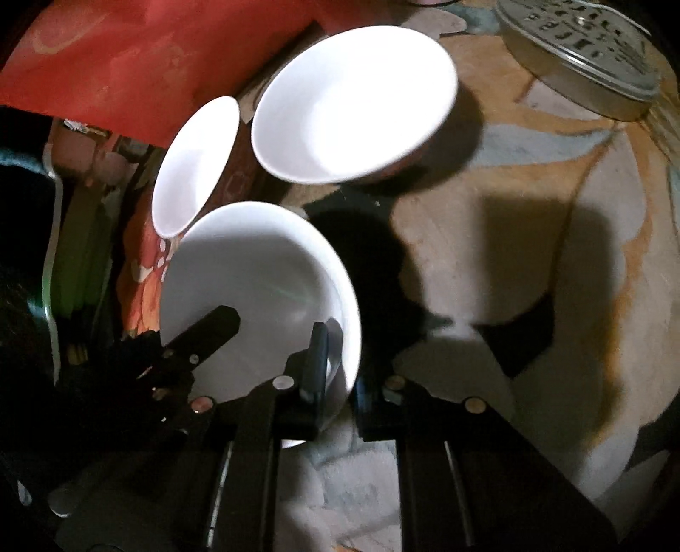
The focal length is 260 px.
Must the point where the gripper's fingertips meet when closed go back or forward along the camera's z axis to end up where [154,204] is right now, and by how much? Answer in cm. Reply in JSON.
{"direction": "forward", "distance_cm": 4.7}

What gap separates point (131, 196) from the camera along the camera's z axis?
34.1cm

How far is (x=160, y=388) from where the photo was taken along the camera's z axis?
80mm

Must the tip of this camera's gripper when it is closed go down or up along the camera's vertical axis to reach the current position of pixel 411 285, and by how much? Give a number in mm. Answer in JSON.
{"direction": "up", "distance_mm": 29}

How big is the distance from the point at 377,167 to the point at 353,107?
0.256ft

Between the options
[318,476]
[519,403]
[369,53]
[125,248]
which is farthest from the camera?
[125,248]

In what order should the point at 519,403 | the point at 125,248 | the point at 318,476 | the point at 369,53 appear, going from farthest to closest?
the point at 125,248 → the point at 318,476 → the point at 369,53 → the point at 519,403

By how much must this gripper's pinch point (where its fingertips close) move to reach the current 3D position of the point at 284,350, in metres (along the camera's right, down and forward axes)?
(-0.030, 0.008, 0.008)

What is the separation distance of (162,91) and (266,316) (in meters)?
0.239

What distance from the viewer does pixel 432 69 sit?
0.088 metres

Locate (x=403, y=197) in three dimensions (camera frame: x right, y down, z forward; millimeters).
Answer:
(36, -39, 134)

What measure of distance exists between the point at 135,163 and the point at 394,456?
22.70 inches

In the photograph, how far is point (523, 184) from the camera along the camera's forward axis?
0.103 metres

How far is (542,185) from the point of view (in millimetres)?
98

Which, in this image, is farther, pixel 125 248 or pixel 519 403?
pixel 125 248

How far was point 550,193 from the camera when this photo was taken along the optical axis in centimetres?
9.6

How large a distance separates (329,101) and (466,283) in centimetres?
13.3

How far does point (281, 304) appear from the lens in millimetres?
140

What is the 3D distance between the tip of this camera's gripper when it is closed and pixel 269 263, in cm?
5.4

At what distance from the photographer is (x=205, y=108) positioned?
161 millimetres

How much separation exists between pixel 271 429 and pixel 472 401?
0.061m

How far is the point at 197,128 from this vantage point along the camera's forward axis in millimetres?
172

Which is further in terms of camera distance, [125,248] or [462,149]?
[125,248]

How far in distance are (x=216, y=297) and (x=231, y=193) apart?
0.066m

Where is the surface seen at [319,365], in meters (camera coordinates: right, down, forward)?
(-0.006, 0.033, 0.088)

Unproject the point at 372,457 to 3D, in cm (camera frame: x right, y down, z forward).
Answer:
(2.1, 10.7, 12.0)

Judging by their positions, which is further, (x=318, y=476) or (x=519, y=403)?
(x=318, y=476)
